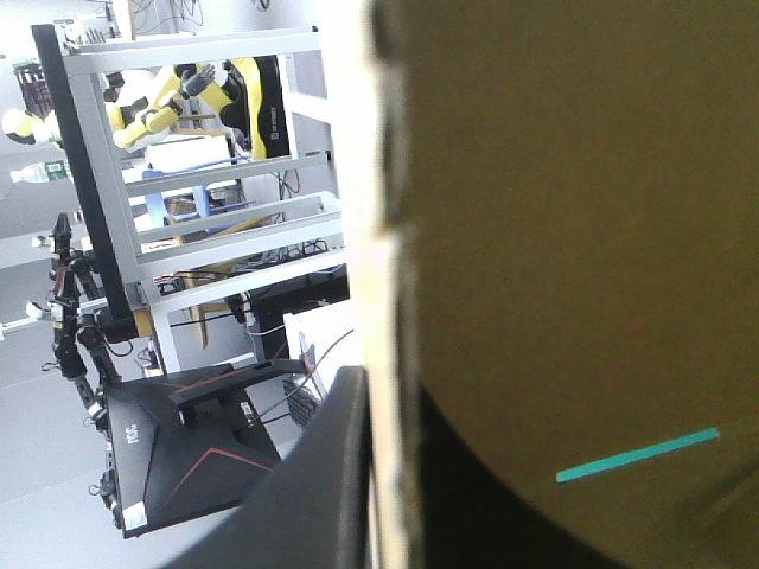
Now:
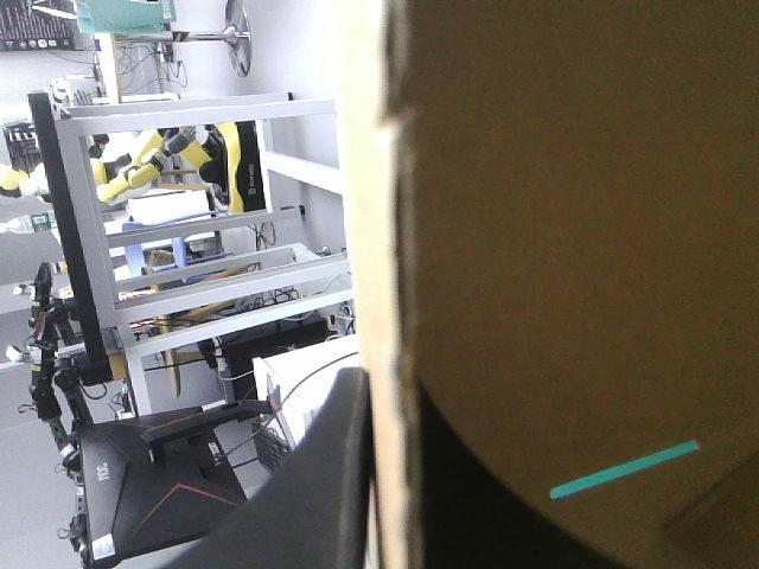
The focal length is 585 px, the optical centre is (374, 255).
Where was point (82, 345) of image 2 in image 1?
[105, 300]
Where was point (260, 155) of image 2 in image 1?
[283, 96]
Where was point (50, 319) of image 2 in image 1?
[70, 273]
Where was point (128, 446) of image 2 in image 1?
[157, 407]
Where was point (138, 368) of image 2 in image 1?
[164, 324]
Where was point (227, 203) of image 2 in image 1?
[248, 149]
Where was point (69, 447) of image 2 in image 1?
[96, 406]
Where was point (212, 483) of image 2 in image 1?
[246, 446]
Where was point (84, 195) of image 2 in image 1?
[100, 140]
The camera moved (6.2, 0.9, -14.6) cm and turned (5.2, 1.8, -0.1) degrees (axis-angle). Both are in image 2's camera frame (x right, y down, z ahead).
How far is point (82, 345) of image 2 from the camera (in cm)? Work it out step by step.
In image 1: (105, 300)
Lens distortion: small
Corrected for the turn = (105, 300) rotated by (-5.2, -1.8, 0.1) degrees = (79, 355)
Disparity in y = 355 - 345 = 10 px
Pixels from centre = 355 - 255 = 100 px
Depth = (focal length × move down - pixels from centre × move ahead) / disparity = (585 × 0.9 - 100 × (-14.6)) / 10 = (526.5 - (-1460)) / 10 = 1986.5 / 10 = 198.7 cm
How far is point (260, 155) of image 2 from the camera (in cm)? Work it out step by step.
In image 1: (283, 96)
Lens distortion: small
Corrected for the turn = (283, 96) rotated by (-5.2, -1.8, 0.1) degrees = (266, 151)
Disparity in x = 266 - 260 = 6 px, too small to triangulate
Depth ≈ 304.8 cm
